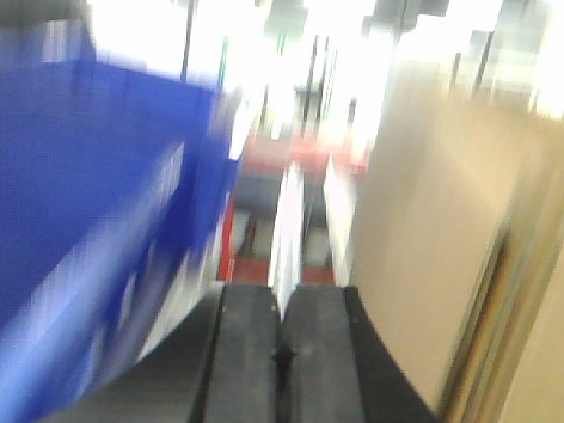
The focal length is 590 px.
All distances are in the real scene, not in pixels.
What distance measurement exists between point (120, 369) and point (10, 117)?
297mm

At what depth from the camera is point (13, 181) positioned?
2.088ft

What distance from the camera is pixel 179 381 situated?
8.5 cm

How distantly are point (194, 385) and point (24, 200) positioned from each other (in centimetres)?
61.9

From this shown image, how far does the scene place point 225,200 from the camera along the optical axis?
2.506 feet

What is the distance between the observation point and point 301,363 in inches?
3.70

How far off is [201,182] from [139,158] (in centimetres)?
11.6

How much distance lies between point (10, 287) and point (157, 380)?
21.59 inches

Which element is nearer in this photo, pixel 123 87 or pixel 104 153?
pixel 104 153

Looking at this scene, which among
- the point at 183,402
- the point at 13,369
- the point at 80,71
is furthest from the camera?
the point at 80,71

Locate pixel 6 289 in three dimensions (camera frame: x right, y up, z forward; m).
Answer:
(-0.265, -0.075, 0.568)

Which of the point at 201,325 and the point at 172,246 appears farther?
the point at 172,246

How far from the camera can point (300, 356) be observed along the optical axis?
96mm

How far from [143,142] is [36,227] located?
155mm

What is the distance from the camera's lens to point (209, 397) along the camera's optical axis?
85 millimetres

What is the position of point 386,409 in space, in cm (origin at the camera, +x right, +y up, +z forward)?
(1.5, -2.8, 8.5)

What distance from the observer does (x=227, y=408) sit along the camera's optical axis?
0.084m

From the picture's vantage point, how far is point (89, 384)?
0.444 m

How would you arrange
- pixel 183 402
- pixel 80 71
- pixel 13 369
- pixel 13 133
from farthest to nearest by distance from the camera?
pixel 80 71 → pixel 13 133 → pixel 13 369 → pixel 183 402

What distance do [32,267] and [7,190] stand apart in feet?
0.314

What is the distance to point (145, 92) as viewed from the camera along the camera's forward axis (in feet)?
3.079

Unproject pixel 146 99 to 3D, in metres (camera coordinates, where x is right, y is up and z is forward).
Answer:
(-0.217, 0.179, 0.936)

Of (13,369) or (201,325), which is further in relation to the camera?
(13,369)
